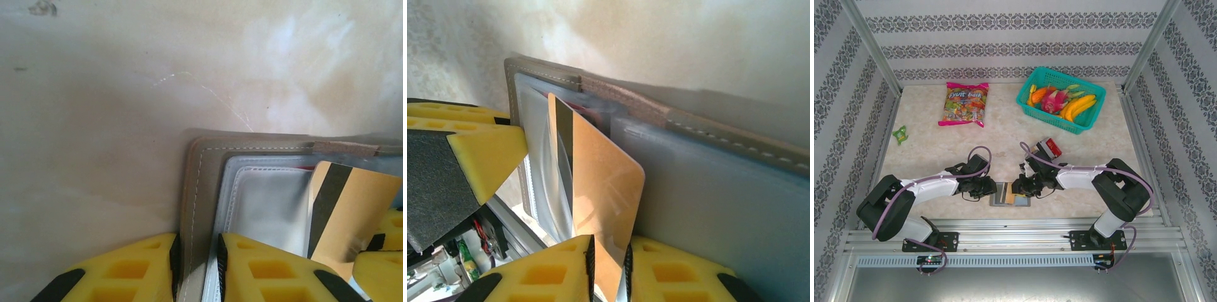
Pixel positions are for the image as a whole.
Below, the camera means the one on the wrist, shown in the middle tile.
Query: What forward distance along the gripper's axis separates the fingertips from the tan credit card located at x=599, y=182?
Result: Approximately 0.009 m.
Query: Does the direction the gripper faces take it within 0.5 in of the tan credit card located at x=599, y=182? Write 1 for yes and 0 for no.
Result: 0
